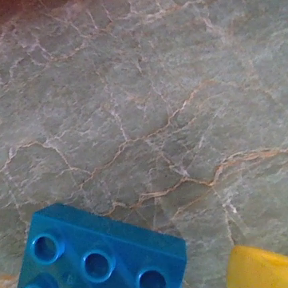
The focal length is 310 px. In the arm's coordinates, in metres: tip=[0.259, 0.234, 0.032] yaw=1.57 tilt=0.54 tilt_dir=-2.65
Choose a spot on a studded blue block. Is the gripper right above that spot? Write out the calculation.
Studded blue block: at (99, 270)
Spot straight below the gripper: (104, 261)
Offset right in the image ≈ 0.000 m
Offset up in the image ≈ -0.001 m
Image right, in the arm's axes = (cos(yaw), sin(yaw)) = (cos(1.57), sin(1.57)) = (0.001, 1.000)
Image up, in the arm's axes = (-sin(yaw), cos(yaw)) = (-1.000, 0.001)
Move = offset right * image right + offset up * image up = 0.000 * (0.001, 1.000) + (-0.001) * (-1.000, 0.001) = (0.001, 0.000) m
Goal = tip + move = (0.259, 0.234) + (0.001, 0.000) = (0.260, 0.234) m
Distance to move = sqrt(0.001^2 + 0.000^2) = 0.001 m
Lined up (within 0.02 m)? 0.001 < 0.02, so yes
